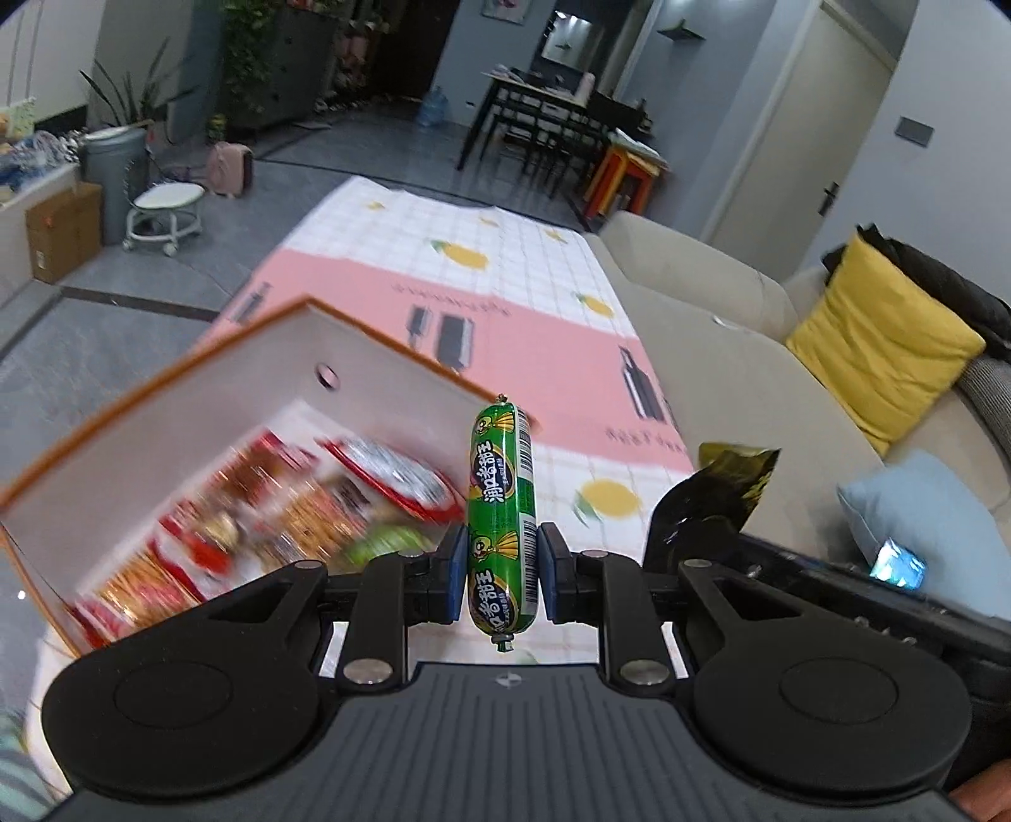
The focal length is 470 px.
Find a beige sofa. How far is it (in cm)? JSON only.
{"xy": [726, 353], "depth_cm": 85.3}
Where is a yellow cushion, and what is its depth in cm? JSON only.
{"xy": [885, 341], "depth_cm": 80.8}
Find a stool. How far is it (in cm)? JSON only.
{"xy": [169, 195], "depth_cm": 112.2}
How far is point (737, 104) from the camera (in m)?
1.892
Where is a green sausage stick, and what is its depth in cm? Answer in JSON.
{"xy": [502, 506], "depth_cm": 14.8}
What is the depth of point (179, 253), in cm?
120.9
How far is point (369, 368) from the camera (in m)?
0.361
